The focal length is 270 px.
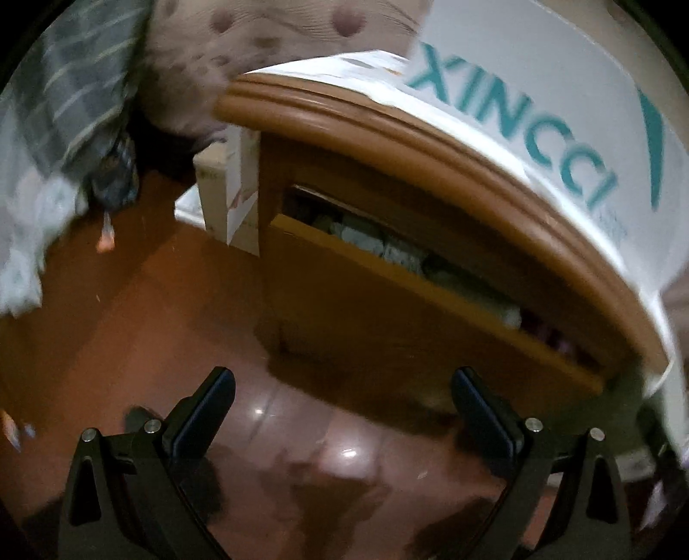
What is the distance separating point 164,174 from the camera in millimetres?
750

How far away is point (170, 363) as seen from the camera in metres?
0.472

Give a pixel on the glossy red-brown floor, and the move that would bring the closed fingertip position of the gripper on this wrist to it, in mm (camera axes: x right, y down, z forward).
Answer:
(150,310), offset (-466, 9, 386)

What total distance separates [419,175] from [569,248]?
11.6 cm

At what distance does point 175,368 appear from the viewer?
0.470 m

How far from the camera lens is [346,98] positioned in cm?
13.2

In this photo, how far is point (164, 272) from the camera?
570 mm

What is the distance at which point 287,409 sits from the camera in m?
0.474

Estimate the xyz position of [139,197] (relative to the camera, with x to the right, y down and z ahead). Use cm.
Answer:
(-71.4, -33.1, 68.0)

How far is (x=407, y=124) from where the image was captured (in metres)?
0.131

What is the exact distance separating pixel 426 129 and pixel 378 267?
0.387ft

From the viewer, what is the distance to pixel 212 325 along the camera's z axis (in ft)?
1.743

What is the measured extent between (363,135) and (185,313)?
1.848 feet

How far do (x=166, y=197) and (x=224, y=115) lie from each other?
30.29 inches

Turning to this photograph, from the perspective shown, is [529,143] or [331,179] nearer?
[529,143]

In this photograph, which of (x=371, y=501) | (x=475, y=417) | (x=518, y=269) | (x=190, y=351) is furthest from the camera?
(x=190, y=351)

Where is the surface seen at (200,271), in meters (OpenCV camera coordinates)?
(-0.355, -0.052, 0.589)

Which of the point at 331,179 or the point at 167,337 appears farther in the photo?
the point at 167,337
